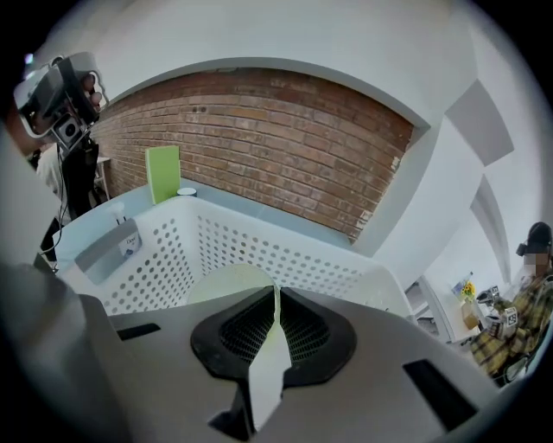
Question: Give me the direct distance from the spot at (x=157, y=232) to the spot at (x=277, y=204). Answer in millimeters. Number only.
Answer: 626

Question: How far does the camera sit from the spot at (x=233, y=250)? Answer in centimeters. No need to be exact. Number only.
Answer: 20

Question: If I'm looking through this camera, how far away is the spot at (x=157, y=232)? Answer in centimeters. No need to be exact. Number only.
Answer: 14

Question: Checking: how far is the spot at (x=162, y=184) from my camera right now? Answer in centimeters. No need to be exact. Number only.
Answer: 44

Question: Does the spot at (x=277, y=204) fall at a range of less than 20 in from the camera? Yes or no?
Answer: No.

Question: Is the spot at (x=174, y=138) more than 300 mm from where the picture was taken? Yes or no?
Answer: Yes.

